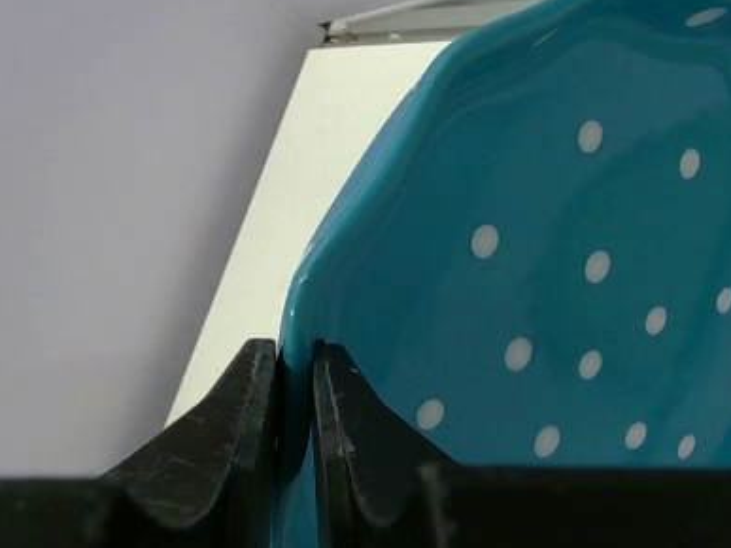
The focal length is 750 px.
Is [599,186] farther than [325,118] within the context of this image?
No

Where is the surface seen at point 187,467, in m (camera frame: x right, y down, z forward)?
(-0.020, 0.022, 0.082)

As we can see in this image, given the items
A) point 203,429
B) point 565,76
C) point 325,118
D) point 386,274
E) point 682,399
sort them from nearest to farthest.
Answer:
1. point 203,429
2. point 386,274
3. point 565,76
4. point 682,399
5. point 325,118

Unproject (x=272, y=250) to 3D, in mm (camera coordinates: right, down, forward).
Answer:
(-90, -23, 718)

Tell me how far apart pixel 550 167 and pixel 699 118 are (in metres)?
0.06

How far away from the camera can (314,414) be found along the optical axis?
12.4 centimetres

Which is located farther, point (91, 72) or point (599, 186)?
point (91, 72)

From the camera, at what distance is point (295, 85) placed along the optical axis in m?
0.82

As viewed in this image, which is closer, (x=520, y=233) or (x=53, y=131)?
(x=520, y=233)

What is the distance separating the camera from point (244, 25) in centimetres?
76.0

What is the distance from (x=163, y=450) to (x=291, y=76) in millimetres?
766

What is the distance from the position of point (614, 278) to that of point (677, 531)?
196mm

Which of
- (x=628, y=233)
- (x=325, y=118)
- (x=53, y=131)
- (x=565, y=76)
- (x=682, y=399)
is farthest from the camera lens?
(x=325, y=118)

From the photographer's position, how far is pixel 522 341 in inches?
7.96

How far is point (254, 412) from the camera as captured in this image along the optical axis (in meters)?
0.10

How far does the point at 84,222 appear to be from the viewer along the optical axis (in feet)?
2.26

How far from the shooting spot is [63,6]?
2.086ft

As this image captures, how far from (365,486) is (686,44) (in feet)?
0.61

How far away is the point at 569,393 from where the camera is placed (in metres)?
0.22

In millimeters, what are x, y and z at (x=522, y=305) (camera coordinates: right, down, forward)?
(41, 8, 200)

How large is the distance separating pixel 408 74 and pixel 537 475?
0.66 m

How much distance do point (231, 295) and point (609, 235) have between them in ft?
1.85

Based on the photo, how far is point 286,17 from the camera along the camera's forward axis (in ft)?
2.59
